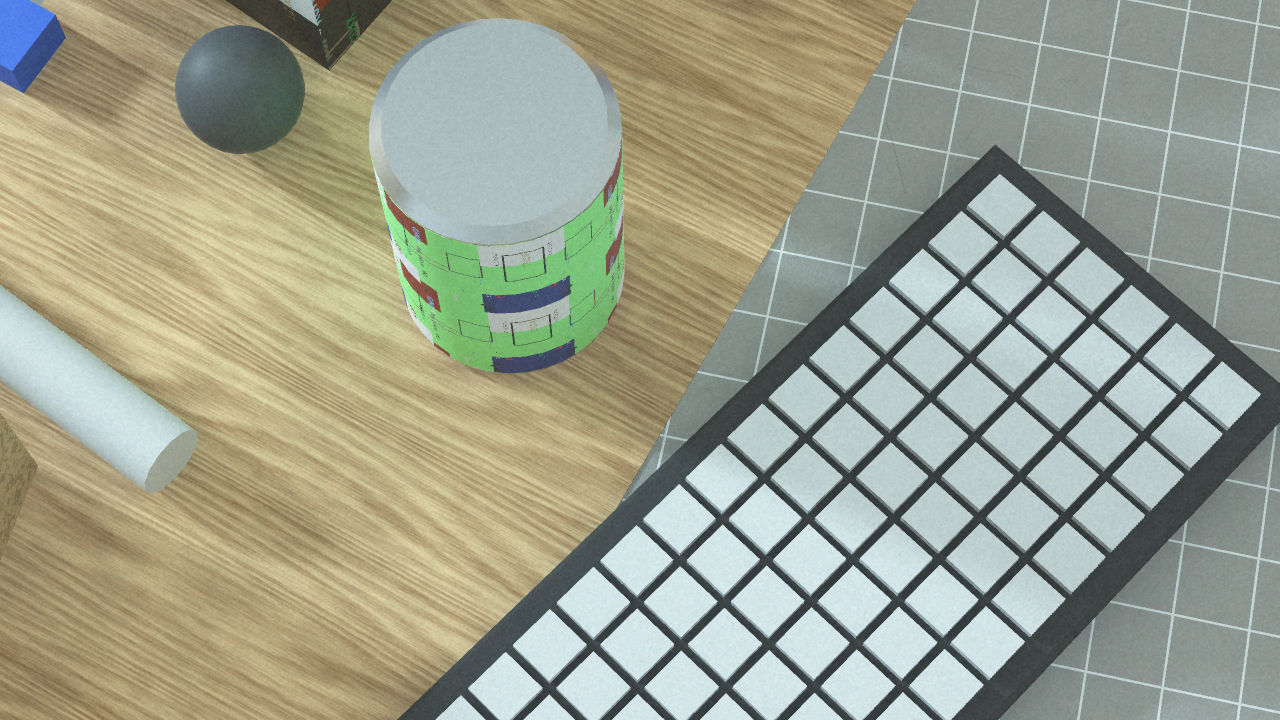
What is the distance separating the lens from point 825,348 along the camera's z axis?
77.2cm

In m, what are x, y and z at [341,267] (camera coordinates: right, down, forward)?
(-0.100, -0.031, 0.801)

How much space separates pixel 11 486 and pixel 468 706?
162 millimetres

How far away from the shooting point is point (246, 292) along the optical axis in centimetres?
79.8

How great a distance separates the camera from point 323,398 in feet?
2.572

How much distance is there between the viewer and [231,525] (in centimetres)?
76.8

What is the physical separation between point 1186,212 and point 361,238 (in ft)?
0.911

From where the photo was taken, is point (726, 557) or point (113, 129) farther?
point (113, 129)

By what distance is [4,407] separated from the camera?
2.568 ft

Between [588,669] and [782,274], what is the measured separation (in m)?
0.154

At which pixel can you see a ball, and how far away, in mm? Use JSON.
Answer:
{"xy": [239, 89], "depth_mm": 780}

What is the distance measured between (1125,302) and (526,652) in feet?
0.736

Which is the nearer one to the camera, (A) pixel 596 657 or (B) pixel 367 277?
(A) pixel 596 657

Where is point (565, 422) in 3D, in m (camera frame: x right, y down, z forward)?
(-0.024, 0.020, 0.781)

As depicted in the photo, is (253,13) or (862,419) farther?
(253,13)

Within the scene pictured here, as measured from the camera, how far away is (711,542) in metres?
0.748

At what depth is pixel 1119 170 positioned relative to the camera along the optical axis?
0.815 m

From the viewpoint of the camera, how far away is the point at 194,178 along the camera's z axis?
81.3 cm
